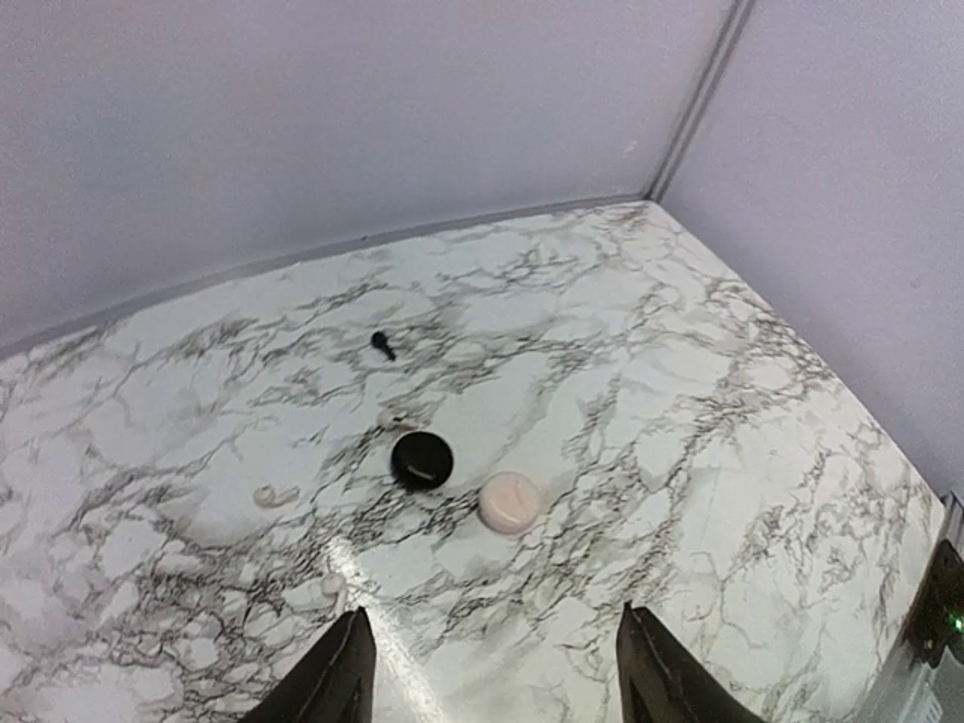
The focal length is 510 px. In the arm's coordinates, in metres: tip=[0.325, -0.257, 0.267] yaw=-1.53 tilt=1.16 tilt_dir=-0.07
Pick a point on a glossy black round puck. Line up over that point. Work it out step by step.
Glossy black round puck: at (424, 463)
Going straight down, the gripper lands at: (401, 705)
Offset right in the image: about 0.003 m
Offset up in the image: about 0.180 m
Image right, in the arm's axes = (cos(yaw), sin(yaw)) = (cos(-1.53), sin(-1.53)) = (0.041, -0.999)
Image up, in the arm's axes = (-sin(yaw), cos(yaw)) = (0.999, 0.041)
Move = offset right * image right + offset up * image up = 0.003 * (0.041, -0.999) + 0.180 * (0.999, 0.041) = (0.180, 0.004) m
Target = tip + move = (0.325, -0.257) + (0.180, 0.004) = (0.505, -0.253) m
Distance to move = sqrt(0.180^2 + 0.004^2) = 0.180 m
Already lined up (within 0.02 m)? 0.180 >= 0.02, so no
